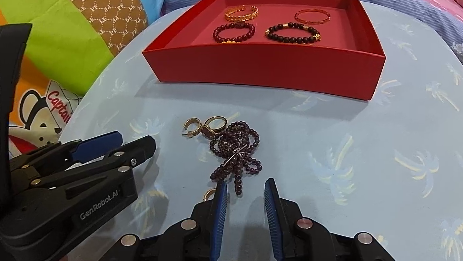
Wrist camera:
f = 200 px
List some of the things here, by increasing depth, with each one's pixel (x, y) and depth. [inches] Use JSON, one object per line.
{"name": "dark bead bracelet", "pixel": [236, 144], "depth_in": 6.2}
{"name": "gold ring", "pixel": [210, 133], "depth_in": 6.7}
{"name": "gold ring", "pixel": [193, 120], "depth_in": 7.2}
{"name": "dark bead bracelet", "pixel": [316, 36], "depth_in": 8.6}
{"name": "dark bead bracelet", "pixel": [217, 38], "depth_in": 10.1}
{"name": "gold ring", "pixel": [248, 17], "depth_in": 11.1}

